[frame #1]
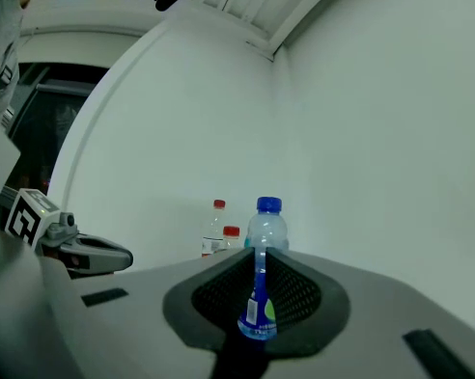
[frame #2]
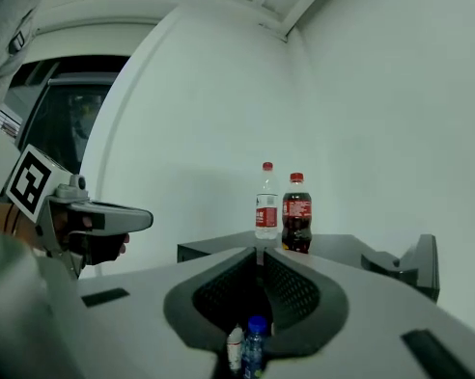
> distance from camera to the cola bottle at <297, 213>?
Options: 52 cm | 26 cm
26 cm
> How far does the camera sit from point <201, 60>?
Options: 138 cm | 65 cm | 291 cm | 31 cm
65 cm
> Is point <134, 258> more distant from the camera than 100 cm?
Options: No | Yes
No
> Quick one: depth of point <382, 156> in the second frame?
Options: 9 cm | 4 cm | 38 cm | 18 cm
38 cm
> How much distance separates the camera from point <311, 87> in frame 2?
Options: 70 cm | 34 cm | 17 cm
70 cm
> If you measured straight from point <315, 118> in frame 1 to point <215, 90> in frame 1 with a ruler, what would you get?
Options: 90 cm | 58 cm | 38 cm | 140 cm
58 cm
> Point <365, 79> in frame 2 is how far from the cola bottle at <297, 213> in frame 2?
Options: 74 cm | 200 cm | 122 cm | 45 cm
74 cm
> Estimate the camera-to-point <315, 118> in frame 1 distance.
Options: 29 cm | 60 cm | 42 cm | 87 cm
60 cm
